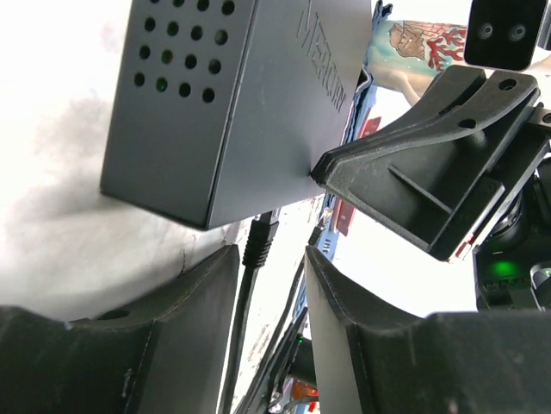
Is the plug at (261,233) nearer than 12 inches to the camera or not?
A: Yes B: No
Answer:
A
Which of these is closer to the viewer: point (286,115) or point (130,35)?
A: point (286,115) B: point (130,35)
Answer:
B
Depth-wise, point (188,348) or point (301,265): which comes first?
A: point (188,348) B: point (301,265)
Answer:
A
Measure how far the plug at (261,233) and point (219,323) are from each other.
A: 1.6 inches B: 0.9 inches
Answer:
A
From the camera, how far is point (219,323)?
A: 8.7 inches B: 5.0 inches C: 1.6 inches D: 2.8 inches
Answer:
B
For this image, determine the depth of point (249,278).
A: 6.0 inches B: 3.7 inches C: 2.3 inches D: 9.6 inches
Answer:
A
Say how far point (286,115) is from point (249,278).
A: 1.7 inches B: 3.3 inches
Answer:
B
